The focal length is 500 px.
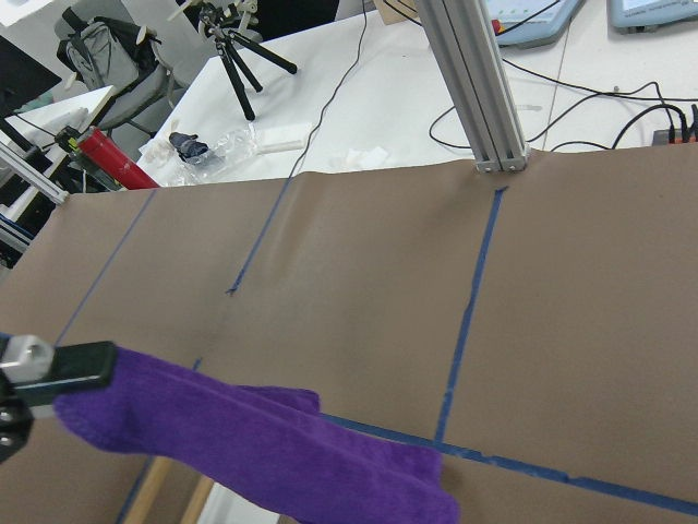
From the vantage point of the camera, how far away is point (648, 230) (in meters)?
0.548

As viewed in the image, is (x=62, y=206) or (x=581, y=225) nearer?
(x=581, y=225)

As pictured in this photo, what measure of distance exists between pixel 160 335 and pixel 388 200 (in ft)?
1.442

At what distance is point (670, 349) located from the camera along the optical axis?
0.474 m

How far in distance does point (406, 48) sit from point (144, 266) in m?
0.761

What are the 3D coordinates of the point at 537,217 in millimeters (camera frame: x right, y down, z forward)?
(231, -53, 624)

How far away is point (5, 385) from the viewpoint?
231 mm

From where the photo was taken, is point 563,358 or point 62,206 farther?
point 62,206

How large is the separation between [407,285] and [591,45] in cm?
59.7

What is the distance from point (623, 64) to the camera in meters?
0.837

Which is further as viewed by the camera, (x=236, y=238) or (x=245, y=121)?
(x=245, y=121)

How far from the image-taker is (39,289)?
3.727 ft

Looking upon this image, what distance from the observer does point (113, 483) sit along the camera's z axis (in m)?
0.710

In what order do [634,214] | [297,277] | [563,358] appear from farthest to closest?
1. [297,277]
2. [634,214]
3. [563,358]

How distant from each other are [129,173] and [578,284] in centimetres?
110.7

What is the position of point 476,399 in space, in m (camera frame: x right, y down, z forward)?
(0.133, 0.147, 0.534)

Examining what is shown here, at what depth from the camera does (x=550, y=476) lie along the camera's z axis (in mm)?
462

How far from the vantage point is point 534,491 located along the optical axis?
0.461m

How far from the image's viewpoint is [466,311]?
0.598 metres

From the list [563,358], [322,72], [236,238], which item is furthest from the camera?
[322,72]

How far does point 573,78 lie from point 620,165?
340 millimetres

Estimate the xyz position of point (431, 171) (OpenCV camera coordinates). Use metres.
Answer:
(0.121, -0.133, 0.757)

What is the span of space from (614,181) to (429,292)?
0.256 m
